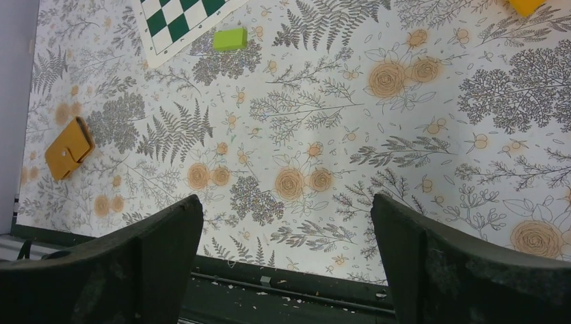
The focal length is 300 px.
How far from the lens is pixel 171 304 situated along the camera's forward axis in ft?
0.360

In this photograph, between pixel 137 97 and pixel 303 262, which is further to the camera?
pixel 137 97

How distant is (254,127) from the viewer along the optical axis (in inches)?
16.03

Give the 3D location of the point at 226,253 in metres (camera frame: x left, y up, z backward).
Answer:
(0.081, -0.126, -0.407)

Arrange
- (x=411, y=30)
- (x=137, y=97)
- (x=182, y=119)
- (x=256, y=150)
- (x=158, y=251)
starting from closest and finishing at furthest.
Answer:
(x=158, y=251) → (x=411, y=30) → (x=256, y=150) → (x=182, y=119) → (x=137, y=97)

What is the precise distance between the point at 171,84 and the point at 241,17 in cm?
15.2

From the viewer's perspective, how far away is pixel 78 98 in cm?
56.6

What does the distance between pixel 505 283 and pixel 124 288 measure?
0.299 feet

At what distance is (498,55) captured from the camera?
0.300 m

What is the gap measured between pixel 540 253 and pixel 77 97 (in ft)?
2.412

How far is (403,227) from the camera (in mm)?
108

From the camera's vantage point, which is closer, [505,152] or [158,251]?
[158,251]

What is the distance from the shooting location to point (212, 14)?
1.484 ft

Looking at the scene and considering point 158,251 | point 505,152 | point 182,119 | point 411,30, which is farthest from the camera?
point 182,119

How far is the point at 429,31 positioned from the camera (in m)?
0.329

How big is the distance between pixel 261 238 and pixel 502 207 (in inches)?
10.69

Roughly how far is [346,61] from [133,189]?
386mm

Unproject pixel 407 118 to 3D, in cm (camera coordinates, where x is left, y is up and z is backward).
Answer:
(-13.7, 4.9, -33.0)

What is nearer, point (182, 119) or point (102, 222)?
point (182, 119)

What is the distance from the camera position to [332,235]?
13.85 inches

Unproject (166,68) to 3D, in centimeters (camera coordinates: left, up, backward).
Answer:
(19.3, 15.2, -48.2)

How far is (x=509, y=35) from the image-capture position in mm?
298

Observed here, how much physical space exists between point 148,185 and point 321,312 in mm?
324
